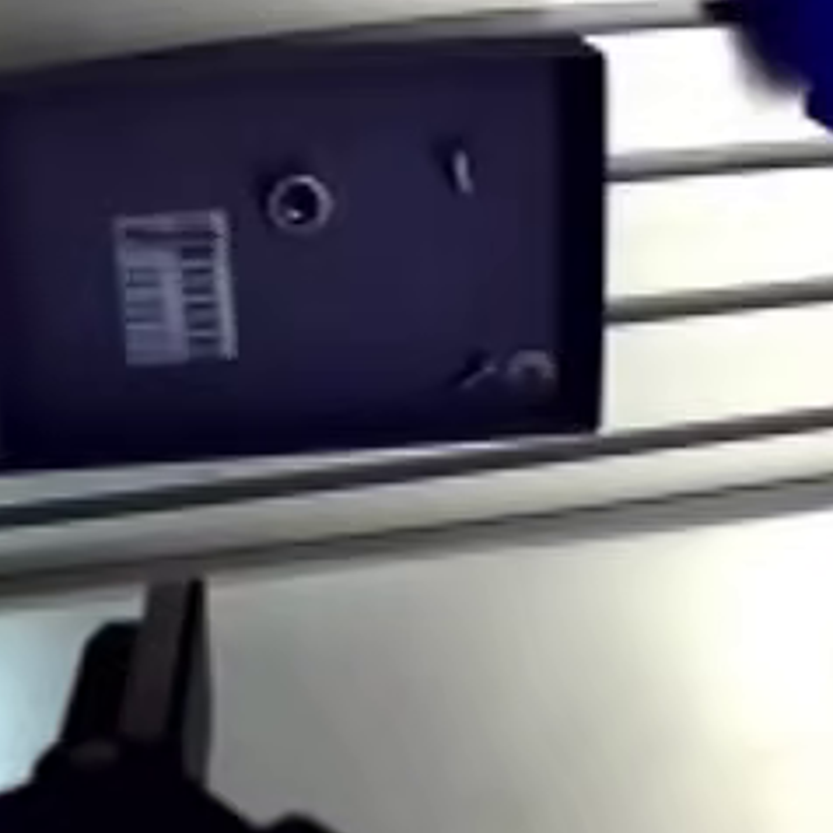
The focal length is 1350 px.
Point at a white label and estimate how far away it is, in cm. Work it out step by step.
Pixel: (173, 267)
Edges: (170, 216), (181, 363)
Size in pixels = √((181 − 170)² + (363 − 216)²) = 147 px
Physical size ≈ 4.9 cm
Depth = focal length × physical size ÷ size in pixels = 1350 × 4.9 ÷ 147 = 45.0 cm
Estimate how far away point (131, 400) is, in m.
0.447
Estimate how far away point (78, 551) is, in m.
0.480
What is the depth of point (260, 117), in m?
0.406
